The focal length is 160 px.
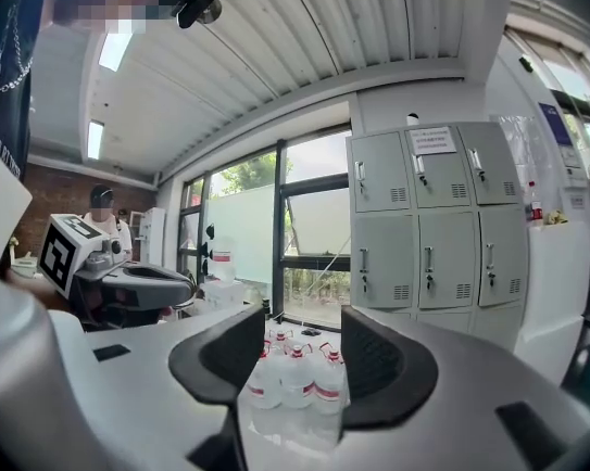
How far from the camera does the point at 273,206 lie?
2012 mm

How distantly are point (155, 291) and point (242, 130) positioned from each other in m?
2.31

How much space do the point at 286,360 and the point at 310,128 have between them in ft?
7.50

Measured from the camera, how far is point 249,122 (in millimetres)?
1728

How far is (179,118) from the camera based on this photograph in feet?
5.59

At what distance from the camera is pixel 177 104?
145.2 centimetres

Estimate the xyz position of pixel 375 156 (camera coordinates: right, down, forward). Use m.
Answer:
(0.417, -0.406, 0.742)

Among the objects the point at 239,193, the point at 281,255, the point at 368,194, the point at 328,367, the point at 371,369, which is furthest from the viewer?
the point at 239,193

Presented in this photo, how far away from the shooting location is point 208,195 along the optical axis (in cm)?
276.3

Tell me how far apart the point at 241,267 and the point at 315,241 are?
115.4 cm

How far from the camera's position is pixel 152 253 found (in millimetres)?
2651

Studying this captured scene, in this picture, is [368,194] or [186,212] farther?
[186,212]

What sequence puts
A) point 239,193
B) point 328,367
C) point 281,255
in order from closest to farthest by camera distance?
point 328,367
point 281,255
point 239,193

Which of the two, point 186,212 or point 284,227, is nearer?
point 284,227

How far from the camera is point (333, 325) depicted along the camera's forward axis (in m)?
1.57

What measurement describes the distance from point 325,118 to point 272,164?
0.92m

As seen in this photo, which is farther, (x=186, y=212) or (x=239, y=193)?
(x=186, y=212)

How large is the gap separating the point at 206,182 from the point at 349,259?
2756mm

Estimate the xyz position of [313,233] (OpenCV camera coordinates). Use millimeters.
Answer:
(203, -17, 1795)

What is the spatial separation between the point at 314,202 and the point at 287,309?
4.289ft

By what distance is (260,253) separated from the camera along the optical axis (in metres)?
2.09

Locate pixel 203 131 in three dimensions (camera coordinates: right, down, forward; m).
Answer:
(-1.425, -1.582, 2.076)

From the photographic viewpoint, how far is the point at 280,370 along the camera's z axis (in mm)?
925
